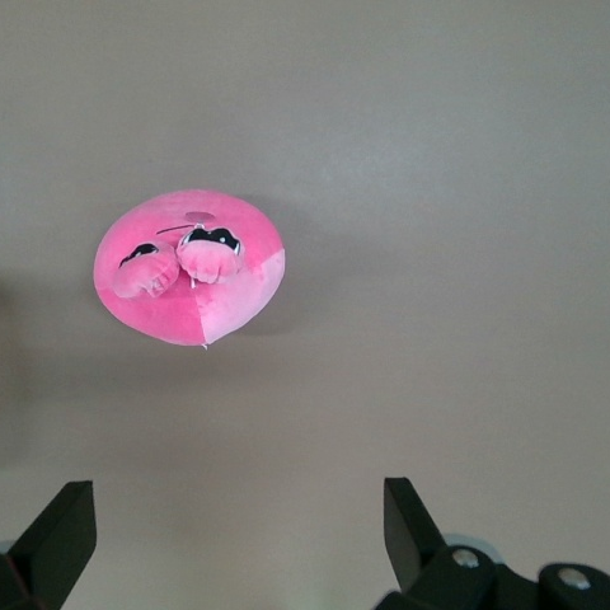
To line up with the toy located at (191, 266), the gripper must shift left.
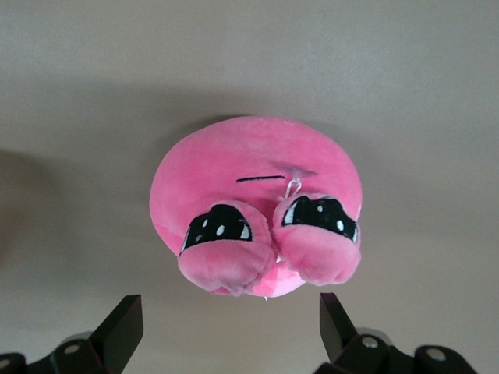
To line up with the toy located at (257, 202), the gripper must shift right.
